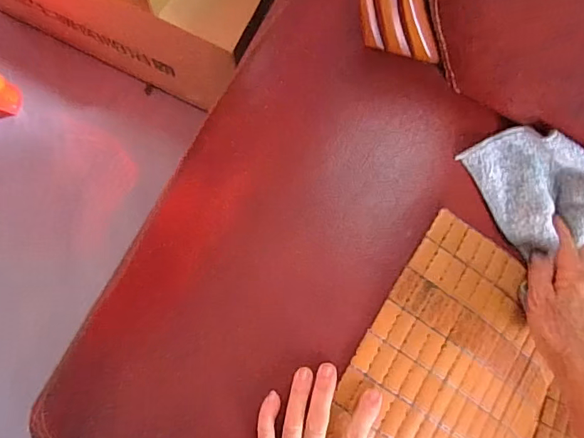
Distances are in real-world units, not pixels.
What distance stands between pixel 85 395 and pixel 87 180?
0.806m

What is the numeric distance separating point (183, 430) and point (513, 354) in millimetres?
317

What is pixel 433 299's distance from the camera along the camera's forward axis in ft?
1.407

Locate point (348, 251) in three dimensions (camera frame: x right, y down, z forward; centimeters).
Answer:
(5.2, 3.1, 43.6)

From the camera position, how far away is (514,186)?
1.493 ft

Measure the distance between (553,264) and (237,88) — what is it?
38.8cm

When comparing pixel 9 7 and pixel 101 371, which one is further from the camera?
pixel 9 7

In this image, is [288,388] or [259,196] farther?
[259,196]

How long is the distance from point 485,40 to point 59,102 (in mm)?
984

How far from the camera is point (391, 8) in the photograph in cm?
42.9

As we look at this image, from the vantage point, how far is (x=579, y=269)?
43.1cm

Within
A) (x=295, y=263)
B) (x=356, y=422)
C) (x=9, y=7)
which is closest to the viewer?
(x=356, y=422)

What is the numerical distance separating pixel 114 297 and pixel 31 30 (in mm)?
797

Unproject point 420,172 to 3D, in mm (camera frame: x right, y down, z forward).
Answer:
(124, -46, 453)

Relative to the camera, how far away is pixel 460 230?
442 mm

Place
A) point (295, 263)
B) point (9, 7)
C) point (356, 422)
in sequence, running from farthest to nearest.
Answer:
point (9, 7) → point (295, 263) → point (356, 422)

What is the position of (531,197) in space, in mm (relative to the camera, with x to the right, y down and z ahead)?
(227, -21, 449)

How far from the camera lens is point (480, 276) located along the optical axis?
17.37 inches

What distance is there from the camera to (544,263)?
17.53 inches

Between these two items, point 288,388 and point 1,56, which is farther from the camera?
point 1,56

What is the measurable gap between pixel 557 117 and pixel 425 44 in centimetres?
13.7

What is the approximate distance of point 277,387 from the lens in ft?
1.317

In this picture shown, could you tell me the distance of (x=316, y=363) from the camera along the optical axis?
1.347ft
